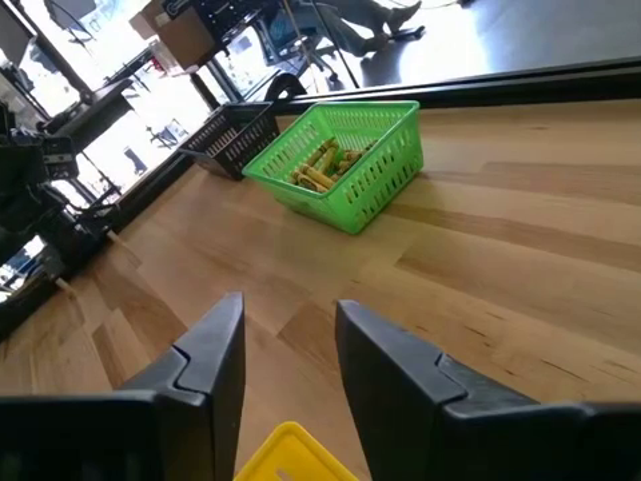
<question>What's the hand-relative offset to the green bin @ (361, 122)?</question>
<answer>3.3 inches to the right, 0.7 inches up and 12.7 inches forward</answer>
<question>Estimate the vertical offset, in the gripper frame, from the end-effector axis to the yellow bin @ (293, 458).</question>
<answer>3.8 inches down</answer>
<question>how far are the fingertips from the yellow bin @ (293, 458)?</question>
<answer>4.2 inches</answer>
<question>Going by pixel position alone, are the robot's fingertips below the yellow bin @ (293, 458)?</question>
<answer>no</answer>
